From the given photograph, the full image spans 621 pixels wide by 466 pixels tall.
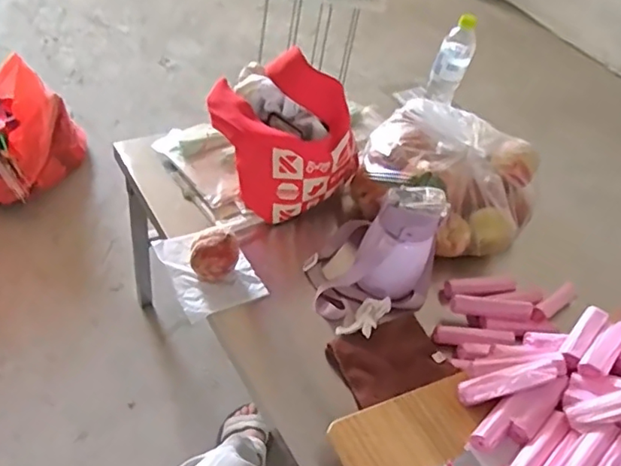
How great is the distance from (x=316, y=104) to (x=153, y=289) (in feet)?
2.274

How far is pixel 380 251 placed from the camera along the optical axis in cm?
85.7

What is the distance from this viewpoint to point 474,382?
2.372 feet

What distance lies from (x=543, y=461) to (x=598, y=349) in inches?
7.25

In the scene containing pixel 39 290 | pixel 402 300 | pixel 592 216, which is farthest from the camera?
pixel 592 216

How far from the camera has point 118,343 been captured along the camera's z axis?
1.306 m

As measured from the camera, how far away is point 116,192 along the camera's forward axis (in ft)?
5.627

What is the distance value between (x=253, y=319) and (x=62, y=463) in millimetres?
607

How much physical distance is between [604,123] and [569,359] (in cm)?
197.0

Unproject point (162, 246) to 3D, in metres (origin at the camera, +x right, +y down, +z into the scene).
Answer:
(-0.244, 0.024, 0.898)

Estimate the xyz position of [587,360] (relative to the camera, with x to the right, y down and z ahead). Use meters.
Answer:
(0.362, 0.173, 0.755)

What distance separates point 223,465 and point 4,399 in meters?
0.789

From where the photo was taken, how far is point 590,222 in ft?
8.047

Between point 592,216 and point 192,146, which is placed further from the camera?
point 592,216

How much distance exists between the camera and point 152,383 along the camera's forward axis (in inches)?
48.44

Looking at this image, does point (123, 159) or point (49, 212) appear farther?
point (49, 212)

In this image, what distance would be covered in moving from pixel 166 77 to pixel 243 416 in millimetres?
1422

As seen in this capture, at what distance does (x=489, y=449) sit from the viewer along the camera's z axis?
2.230ft

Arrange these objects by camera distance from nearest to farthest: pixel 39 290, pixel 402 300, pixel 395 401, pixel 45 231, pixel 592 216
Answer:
pixel 395 401 → pixel 402 300 → pixel 39 290 → pixel 45 231 → pixel 592 216

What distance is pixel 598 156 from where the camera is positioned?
246.9cm

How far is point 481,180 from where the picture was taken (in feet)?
3.202

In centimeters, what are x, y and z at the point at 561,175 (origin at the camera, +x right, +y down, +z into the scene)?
(104.0, -21.6, 252.8)
